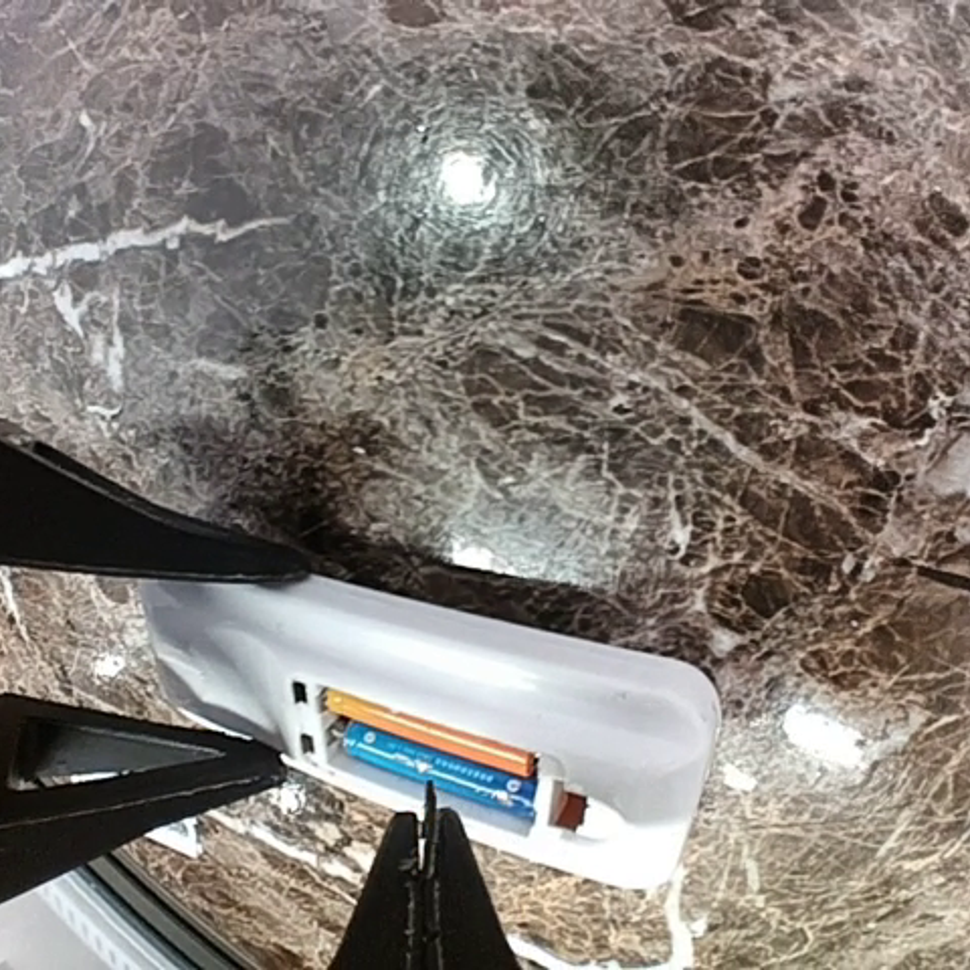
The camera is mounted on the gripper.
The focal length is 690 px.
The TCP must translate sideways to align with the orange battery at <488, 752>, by 1 cm to the right.
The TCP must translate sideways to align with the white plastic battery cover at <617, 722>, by 3 cm to the right.
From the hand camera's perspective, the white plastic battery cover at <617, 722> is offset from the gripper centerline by 1 cm up.
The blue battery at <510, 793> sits 3 cm from the gripper's fingertips.
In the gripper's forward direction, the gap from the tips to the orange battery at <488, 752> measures 2 cm.
